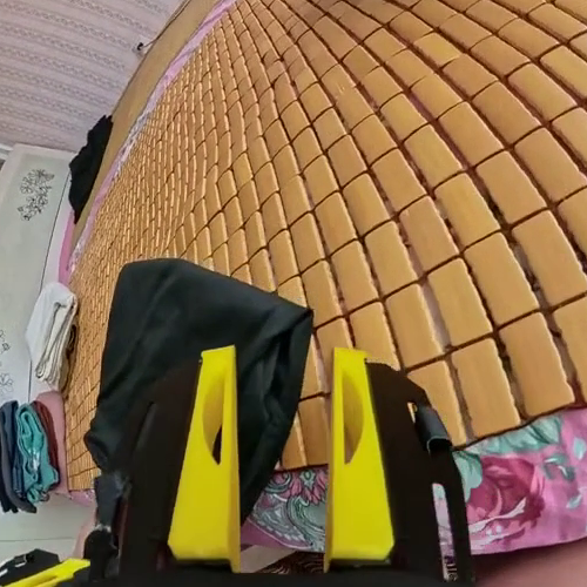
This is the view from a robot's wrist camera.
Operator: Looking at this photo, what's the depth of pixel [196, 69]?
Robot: Approximately 0.622 m.
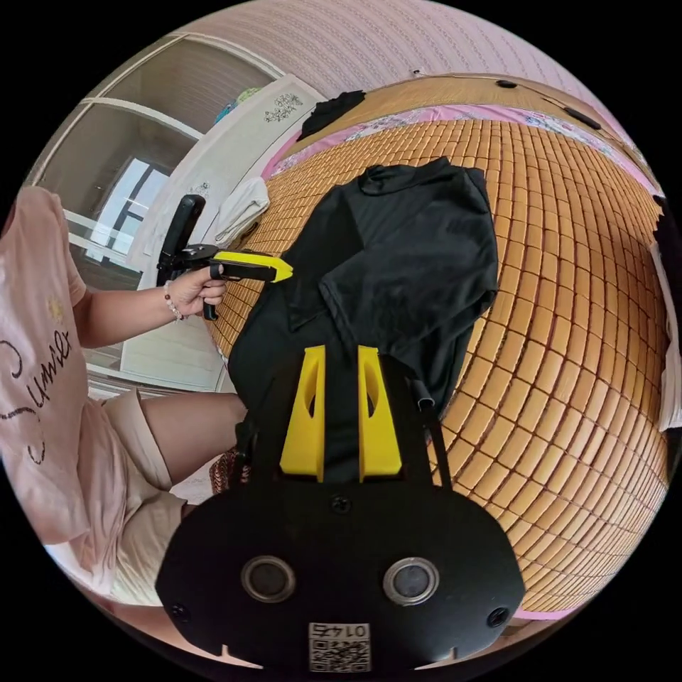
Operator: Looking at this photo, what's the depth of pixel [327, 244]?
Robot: Approximately 0.397 m.
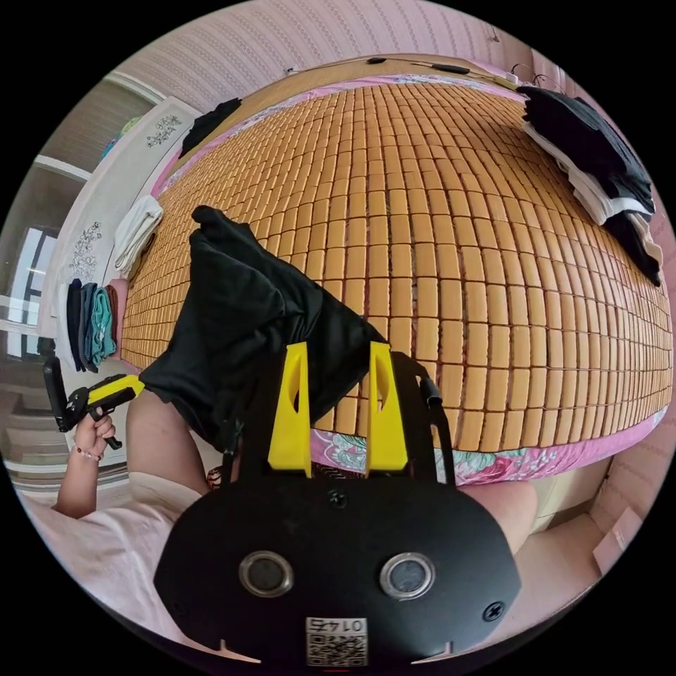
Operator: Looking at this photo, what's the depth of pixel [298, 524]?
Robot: Approximately 0.038 m.
